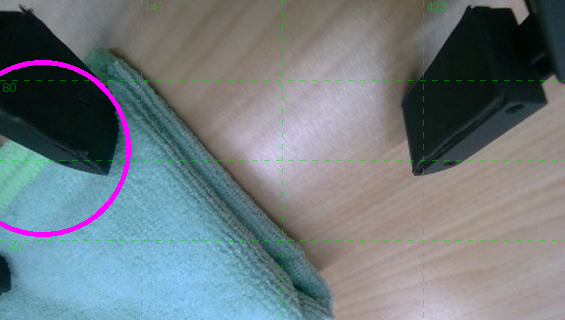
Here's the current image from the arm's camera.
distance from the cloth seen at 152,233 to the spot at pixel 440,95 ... 87mm
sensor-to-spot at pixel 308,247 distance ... 120mm
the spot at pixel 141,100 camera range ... 83mm
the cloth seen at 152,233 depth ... 86mm
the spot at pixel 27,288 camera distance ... 106mm
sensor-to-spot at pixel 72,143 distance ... 68mm
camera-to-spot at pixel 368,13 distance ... 84mm
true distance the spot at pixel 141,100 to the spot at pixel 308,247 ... 83mm
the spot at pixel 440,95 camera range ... 69mm
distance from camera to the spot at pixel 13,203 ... 94mm
